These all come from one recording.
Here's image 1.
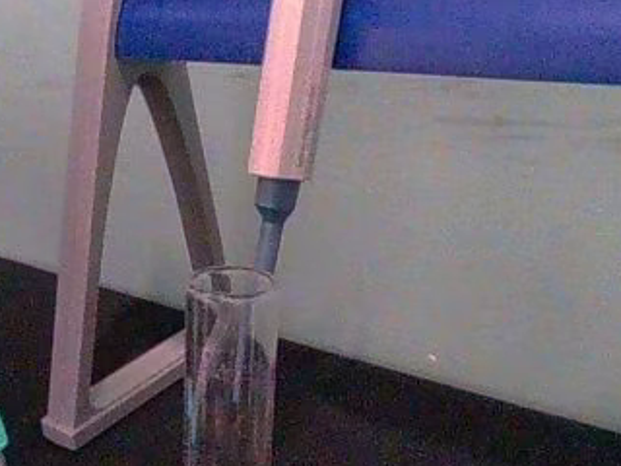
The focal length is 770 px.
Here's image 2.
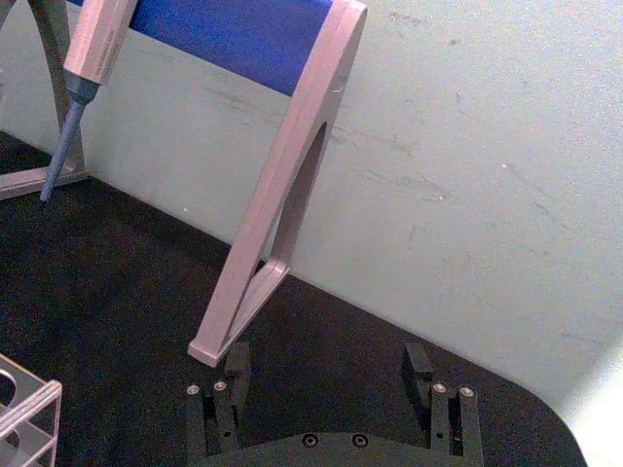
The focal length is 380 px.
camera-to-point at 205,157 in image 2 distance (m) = 0.44
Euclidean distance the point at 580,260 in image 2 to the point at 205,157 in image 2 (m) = 0.40
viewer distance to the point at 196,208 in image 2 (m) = 0.46
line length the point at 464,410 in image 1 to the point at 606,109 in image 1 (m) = 0.18
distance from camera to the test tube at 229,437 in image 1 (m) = 0.13
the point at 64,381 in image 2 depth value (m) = 0.25
